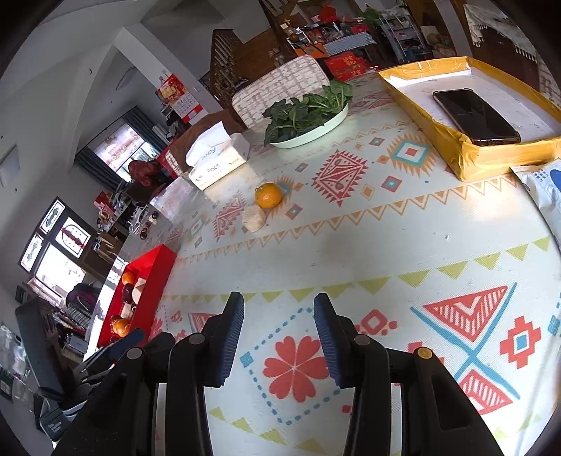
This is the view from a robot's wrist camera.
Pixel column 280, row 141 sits 353 mm from the camera.
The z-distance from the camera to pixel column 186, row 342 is 72 mm.
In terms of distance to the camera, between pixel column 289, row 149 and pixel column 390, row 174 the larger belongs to pixel column 289, row 149.
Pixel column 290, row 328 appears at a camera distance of 162 mm.
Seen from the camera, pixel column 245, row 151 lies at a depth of 454 mm.
